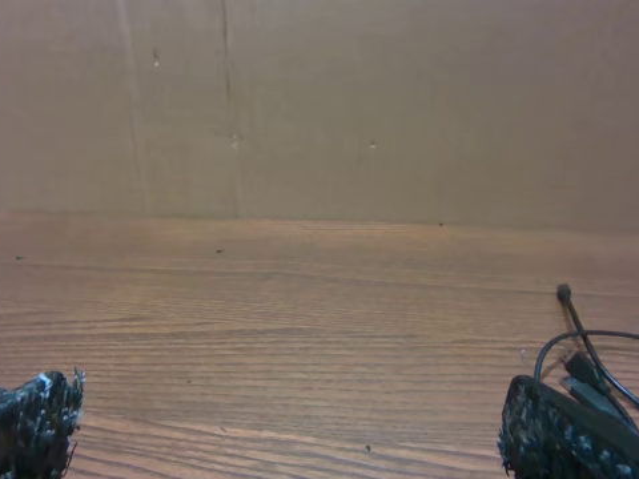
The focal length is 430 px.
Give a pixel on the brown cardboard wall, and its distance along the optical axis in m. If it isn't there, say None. (x=300, y=108), 0.579 m
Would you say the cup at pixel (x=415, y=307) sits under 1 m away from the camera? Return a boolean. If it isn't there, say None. None
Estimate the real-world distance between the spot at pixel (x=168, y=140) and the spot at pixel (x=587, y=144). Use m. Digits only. 0.564
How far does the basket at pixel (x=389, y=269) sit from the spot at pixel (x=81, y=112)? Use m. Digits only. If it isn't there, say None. None
